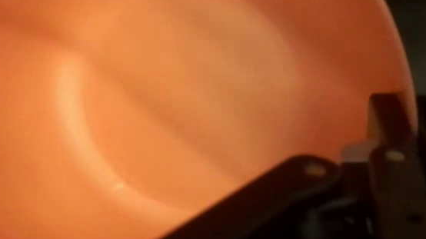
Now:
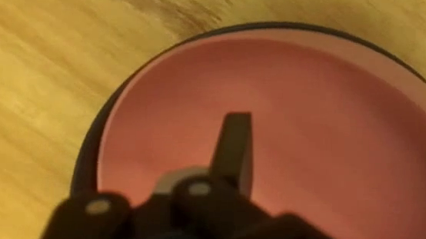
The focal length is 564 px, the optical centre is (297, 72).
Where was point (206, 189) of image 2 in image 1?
on the gripper
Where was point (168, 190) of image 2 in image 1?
on the gripper
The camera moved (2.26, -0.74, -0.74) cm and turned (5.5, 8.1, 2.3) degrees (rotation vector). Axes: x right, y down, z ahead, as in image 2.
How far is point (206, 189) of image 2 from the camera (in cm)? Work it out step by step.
In image 1: it moves with the camera, so can't triangulate
Depth: about 11.4 cm
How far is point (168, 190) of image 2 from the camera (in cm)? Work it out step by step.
In image 1: it moves with the camera, so can't triangulate
Depth: about 12.1 cm
